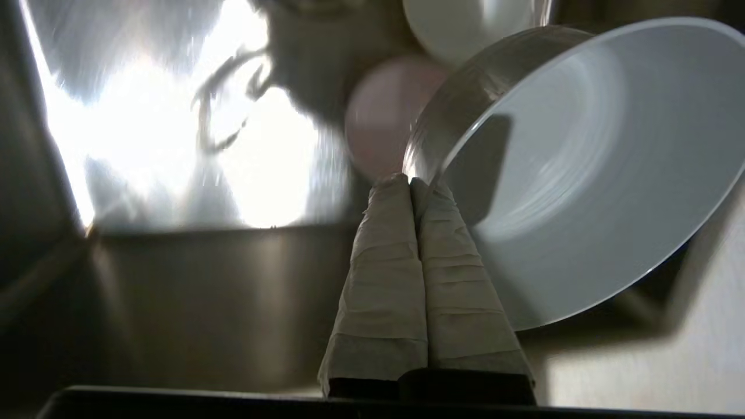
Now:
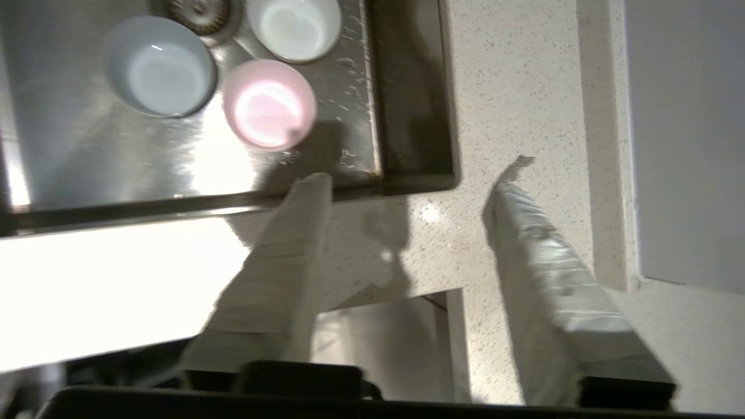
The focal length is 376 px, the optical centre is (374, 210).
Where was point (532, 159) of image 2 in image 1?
out of view
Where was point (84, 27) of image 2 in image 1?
out of view
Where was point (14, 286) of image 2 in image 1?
out of view
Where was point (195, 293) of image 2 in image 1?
out of view
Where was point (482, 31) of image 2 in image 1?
out of view
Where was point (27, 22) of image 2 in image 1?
out of view
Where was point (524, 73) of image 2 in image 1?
out of view
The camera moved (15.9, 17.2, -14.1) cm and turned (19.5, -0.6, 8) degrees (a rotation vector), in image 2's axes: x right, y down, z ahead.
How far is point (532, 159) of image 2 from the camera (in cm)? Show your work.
Same point in image 1: out of view, so can't triangulate
Depth by eye ~ 39.6 cm
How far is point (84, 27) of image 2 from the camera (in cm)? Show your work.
Same point in image 1: out of view, so can't triangulate
Depth by eye ~ 48.6 cm
